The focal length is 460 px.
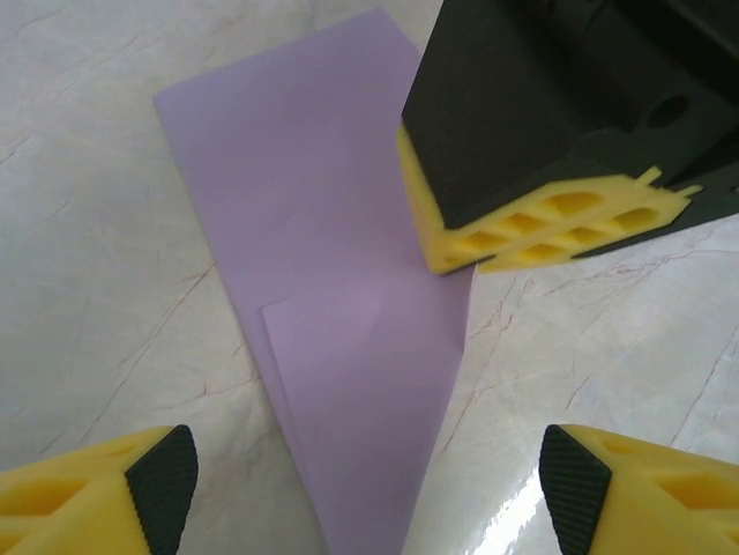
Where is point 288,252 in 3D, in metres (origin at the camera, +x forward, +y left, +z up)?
(0.164, 0.027, 0.010)

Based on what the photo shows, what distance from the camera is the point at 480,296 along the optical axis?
0.173 meters

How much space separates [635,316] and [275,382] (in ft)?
0.478

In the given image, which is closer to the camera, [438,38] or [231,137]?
[438,38]

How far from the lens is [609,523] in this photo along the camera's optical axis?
7.0 cm

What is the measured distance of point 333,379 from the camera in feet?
0.492

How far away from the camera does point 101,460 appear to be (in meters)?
0.075

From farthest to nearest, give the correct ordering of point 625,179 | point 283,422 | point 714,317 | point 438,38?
point 714,317 > point 283,422 > point 438,38 > point 625,179

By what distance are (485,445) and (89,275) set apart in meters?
0.143

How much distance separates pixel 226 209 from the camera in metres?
0.165

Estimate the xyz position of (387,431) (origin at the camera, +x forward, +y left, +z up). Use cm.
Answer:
(14.7, -0.8, -5.0)

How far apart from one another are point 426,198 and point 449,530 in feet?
0.342

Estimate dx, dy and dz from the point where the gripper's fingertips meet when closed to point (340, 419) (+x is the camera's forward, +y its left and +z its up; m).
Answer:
(0.053, 0.008, -0.010)

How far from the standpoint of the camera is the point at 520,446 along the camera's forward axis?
15.4 centimetres

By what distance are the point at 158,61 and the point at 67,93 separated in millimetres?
37

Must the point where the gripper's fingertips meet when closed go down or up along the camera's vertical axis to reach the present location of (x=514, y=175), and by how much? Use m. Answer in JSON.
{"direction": "up", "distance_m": 0.053}

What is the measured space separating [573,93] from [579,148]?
1.1cm

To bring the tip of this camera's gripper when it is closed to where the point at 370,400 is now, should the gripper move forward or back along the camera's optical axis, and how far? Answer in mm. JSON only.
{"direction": "forward", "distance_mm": 57}

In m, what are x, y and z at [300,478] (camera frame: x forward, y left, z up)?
(0.137, 0.019, -0.060)

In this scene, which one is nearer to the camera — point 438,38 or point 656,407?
point 438,38

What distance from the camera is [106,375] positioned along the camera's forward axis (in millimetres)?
137

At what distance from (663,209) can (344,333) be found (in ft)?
0.329

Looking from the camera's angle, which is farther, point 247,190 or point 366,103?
point 366,103

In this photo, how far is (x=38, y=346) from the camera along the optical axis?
13.6 cm

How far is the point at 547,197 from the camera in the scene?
0.266 feet

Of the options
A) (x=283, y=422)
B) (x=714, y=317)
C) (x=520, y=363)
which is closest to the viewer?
(x=283, y=422)

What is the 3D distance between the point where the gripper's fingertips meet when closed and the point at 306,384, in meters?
0.058
